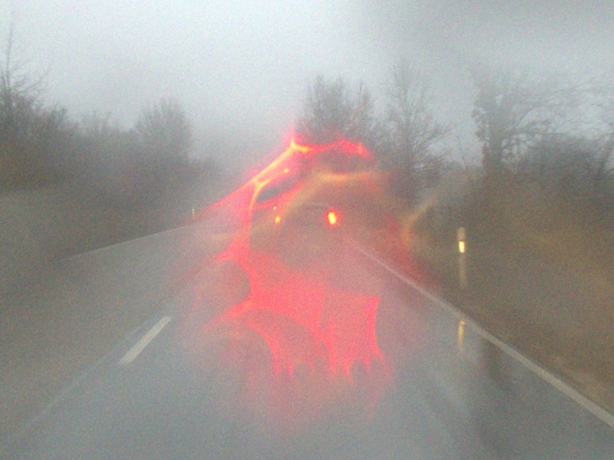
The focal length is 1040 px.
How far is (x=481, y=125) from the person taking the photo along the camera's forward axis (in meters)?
28.8

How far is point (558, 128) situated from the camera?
90.5 feet

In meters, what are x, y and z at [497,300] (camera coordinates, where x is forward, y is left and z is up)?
(16.14, -2.95, -1.03)

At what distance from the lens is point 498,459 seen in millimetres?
6181

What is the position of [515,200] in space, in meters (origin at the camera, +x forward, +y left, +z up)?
(27.31, -5.45, 0.74)

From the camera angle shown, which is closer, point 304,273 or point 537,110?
point 304,273

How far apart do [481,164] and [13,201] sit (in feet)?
60.1

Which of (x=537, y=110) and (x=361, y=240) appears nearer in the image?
(x=361, y=240)

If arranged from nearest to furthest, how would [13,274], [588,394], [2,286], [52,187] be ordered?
[588,394], [2,286], [13,274], [52,187]

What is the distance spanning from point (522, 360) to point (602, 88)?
18705 mm

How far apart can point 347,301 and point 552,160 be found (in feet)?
29.1

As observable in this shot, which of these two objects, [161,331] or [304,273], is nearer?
[161,331]

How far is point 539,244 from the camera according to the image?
26911mm

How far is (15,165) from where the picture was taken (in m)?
38.5

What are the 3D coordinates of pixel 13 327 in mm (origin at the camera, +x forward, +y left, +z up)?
(12186, 3411, -1075)

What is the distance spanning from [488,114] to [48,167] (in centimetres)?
2230

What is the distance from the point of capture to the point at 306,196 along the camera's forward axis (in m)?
21.2

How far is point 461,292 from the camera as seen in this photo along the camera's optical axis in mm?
18158

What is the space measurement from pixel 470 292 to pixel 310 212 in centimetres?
429

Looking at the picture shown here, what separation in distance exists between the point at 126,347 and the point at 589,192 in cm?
1559

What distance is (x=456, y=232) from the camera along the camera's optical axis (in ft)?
60.4

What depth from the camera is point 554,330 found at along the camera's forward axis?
12.4m

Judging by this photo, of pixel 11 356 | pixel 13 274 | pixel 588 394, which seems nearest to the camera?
pixel 588 394
